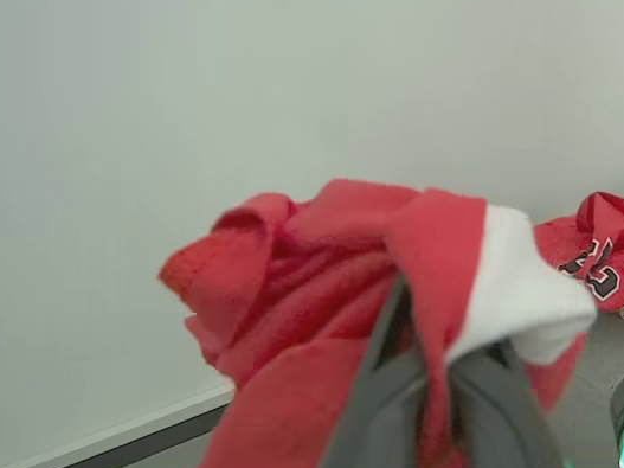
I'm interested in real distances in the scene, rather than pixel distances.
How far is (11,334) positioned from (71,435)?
0.170 metres

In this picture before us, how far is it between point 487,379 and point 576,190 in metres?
1.138

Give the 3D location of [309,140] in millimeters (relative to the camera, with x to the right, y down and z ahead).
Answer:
(0, -124, 782)

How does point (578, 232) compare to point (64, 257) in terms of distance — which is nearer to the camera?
point (578, 232)

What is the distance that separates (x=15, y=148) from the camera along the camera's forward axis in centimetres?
63.5

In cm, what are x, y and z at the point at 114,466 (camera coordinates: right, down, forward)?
(-26.2, 31.5, 83.7)

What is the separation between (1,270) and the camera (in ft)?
2.213

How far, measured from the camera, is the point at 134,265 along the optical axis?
742mm

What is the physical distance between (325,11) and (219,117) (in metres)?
0.185

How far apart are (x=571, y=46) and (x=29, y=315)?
89.2 cm

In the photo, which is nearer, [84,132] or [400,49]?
[84,132]

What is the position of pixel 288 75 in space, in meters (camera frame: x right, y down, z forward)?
(-0.026, -0.197, 0.732)

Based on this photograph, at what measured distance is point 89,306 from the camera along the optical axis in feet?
2.416

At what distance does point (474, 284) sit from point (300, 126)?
69.6 cm

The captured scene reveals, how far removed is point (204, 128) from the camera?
712 millimetres

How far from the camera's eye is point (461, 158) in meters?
0.916

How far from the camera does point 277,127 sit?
2.477ft

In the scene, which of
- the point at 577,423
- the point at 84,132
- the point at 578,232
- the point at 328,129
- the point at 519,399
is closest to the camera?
the point at 519,399

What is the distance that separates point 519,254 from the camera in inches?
3.84

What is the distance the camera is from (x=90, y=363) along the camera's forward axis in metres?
0.765

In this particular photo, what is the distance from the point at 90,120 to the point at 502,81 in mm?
599

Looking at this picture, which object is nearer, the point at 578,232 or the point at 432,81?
the point at 578,232

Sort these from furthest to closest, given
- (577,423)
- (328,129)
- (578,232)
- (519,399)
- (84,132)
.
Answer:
(328,129) → (84,132) → (578,232) → (577,423) → (519,399)
